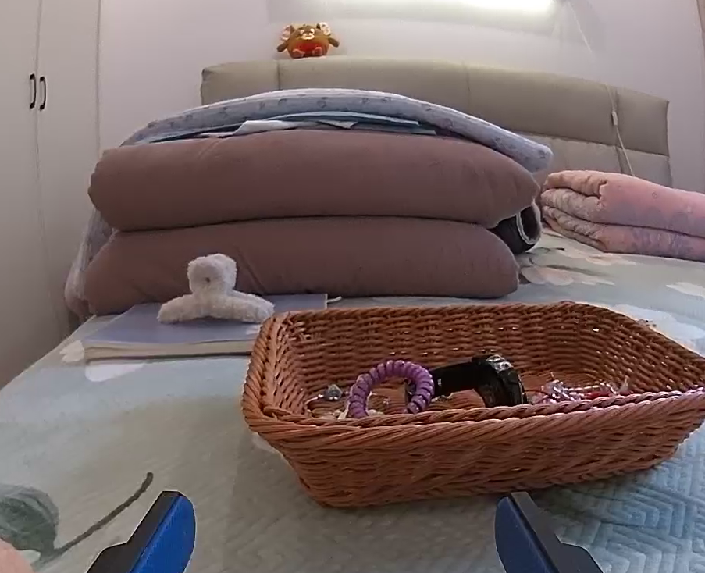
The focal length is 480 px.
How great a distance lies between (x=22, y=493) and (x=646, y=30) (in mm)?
2603

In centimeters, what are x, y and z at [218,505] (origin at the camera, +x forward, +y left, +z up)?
(23.2, 7.3, -11.5)

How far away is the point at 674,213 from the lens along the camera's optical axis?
1160 mm

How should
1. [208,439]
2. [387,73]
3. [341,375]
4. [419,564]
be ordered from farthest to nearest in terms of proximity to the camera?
[387,73] > [341,375] > [208,439] > [419,564]

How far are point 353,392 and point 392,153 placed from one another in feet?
1.452

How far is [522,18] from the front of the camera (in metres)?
1.758

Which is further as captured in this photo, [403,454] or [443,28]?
[443,28]

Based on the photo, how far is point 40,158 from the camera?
1.365 m

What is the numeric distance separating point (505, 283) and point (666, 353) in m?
0.373

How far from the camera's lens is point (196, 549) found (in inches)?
7.77

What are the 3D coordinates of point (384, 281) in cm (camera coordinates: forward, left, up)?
(63.9, -4.2, 0.7)

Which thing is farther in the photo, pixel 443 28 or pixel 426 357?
pixel 443 28

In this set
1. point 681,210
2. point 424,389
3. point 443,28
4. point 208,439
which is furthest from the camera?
point 443,28

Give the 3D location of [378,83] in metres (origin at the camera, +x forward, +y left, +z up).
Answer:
(1.638, -0.092, 0.742)

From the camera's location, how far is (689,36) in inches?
68.76

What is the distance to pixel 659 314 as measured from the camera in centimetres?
59.3

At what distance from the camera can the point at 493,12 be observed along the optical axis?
175.2cm

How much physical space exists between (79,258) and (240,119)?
0.463 meters

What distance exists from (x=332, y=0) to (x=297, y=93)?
1.314 metres

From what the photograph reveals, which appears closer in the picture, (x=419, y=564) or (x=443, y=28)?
(x=419, y=564)

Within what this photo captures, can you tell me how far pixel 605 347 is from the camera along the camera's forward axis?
13.95 inches

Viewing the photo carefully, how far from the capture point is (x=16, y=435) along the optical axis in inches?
11.73

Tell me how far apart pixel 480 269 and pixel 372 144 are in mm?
227
